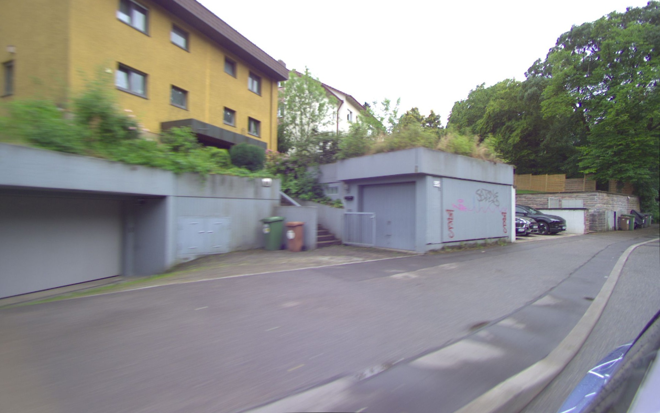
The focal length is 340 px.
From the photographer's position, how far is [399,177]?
36.1 feet

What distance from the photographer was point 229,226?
36.6ft

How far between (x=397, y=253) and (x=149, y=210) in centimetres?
740

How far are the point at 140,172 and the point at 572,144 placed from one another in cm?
3990

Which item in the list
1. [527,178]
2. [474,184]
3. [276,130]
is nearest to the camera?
[474,184]

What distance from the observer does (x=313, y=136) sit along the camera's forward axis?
14347mm

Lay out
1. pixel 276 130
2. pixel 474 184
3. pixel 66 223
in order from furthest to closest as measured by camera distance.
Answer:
pixel 276 130
pixel 474 184
pixel 66 223

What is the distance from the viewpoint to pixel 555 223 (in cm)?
1787

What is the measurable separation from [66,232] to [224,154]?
17.0 feet

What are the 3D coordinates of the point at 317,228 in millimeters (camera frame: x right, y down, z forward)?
(-309, 921, 12840)

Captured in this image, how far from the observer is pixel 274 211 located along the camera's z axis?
12.1 metres

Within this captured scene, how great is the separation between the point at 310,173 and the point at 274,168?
2.47m

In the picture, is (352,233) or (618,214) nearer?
(352,233)

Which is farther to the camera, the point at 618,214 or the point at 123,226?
the point at 618,214

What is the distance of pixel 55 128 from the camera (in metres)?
7.32

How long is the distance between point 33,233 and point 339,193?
29.7ft

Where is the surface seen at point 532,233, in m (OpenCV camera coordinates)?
(10.72, 1.55, 17.63)

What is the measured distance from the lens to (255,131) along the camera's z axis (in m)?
21.2

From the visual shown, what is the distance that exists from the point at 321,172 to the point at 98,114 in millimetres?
7763

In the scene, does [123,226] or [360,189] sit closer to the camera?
[123,226]

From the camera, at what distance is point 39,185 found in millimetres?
6663

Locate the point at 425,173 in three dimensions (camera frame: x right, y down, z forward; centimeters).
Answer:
(301, -83, 1028)

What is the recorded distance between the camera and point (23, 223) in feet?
25.3
